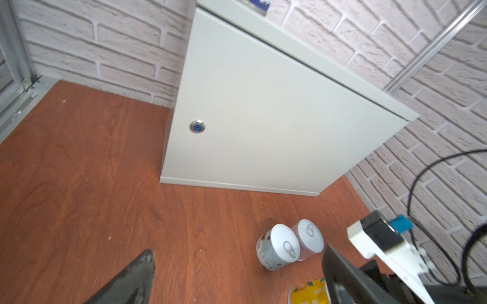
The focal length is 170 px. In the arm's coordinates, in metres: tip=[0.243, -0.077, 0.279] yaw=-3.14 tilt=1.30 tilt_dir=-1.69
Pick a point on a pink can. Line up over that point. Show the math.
Pink can: at (308, 239)
Where the gripper would land: below the image
Error right in the image ≈ 0.281 m
Error up in the image ≈ 0.138 m
Image right, in the arm's axes = (cos(yaw), sin(yaw)) = (cos(-3.14), sin(-3.14)) = (-1.000, -0.002)
Image up, in the arm's axes = (-sin(yaw), cos(yaw)) = (0.002, -1.000)
Move = error right * image right + error up * image up = 0.281 * (-1.000, -0.002) + 0.138 * (0.002, -1.000) = (-0.281, -0.139) m
New position = tip + move = (0.243, -0.077) + (-0.281, -0.139) = (-0.038, -0.216) m
Distance to move = sqrt((-0.281)^2 + (-0.139)^2) = 0.313 m
Lined up to begin with (within 0.02 m)? 0.313 >= 0.02, so no
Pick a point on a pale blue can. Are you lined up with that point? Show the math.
Pale blue can: at (276, 247)
Where the gripper would land: below the image
Error right in the image ≈ 0.184 m
Error up in the image ≈ 0.106 m
Image right, in the arm's axes = (cos(yaw), sin(yaw)) = (cos(-3.14), sin(-3.14)) = (-1.000, -0.002)
Image up, in the arm's axes = (-sin(yaw), cos(yaw)) = (0.002, -1.000)
Move = error right * image right + error up * image up = 0.184 * (-1.000, -0.002) + 0.106 * (0.002, -1.000) = (-0.184, -0.106) m
New position = tip + move = (0.243, -0.077) + (-0.184, -0.106) = (0.059, -0.183) m
Distance to move = sqrt((-0.184)^2 + (-0.106)^2) = 0.212 m
Lined up (within 0.02 m)? 0.212 >= 0.02, so no
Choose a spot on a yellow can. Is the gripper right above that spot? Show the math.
Yellow can: at (308, 291)
Where the gripper would land: below the image
Error right in the image ≈ 0.175 m
Error up in the image ≈ 0.021 m
Image right, in the arm's axes = (cos(yaw), sin(yaw)) = (cos(-3.14), sin(-3.14)) = (-1.000, -0.002)
Image up, in the arm's axes = (-sin(yaw), cos(yaw)) = (0.002, -1.000)
Move = error right * image right + error up * image up = 0.175 * (-1.000, -0.002) + 0.021 * (0.002, -1.000) = (-0.175, -0.021) m
New position = tip + move = (0.243, -0.077) + (-0.175, -0.021) = (0.068, -0.098) m
Distance to move = sqrt((-0.175)^2 + (-0.021)^2) = 0.176 m
Lined up (within 0.02 m)? 0.176 >= 0.02, so no
